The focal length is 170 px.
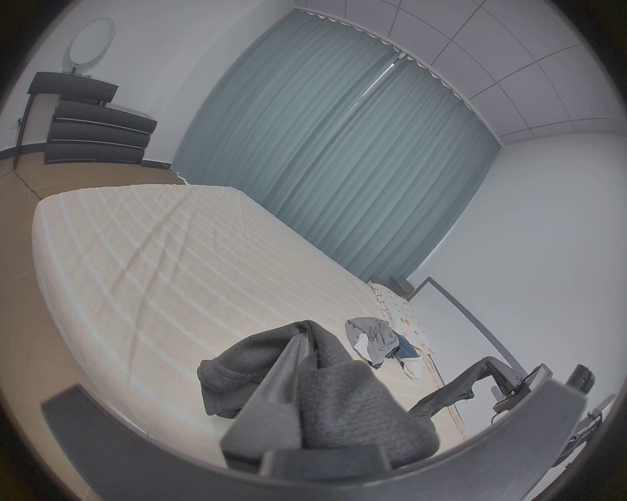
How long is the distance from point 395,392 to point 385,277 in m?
1.507

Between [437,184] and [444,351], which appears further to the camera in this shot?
[437,184]

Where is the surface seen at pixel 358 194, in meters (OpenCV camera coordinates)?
(0.472, -0.564, 1.649)

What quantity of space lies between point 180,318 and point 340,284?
0.960m

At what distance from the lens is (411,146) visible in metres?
1.447

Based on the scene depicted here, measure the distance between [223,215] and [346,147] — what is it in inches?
53.81

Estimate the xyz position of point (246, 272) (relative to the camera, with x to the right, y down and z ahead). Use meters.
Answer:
(-0.247, 0.085, 0.610)

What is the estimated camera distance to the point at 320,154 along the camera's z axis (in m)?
1.573

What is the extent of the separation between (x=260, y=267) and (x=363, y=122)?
1.725 meters

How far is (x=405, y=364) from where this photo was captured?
0.692 meters

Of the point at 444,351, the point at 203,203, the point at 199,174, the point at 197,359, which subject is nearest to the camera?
the point at 197,359

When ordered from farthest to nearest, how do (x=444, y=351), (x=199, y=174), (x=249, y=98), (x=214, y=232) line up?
(x=199, y=174) → (x=249, y=98) → (x=444, y=351) → (x=214, y=232)

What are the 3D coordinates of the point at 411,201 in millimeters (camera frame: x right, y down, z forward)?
(1057, -522, 1605)

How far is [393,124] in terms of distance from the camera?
1400mm

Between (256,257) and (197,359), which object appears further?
(256,257)

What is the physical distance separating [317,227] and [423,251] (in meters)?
1.258

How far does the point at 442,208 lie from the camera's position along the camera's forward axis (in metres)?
1.586

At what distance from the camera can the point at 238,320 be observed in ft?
1.373

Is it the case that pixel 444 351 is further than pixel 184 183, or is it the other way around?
pixel 184 183

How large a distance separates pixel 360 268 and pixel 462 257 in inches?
41.88

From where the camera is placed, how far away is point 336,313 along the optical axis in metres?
0.781

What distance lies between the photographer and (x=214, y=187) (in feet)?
3.547

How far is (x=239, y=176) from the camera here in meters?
1.707
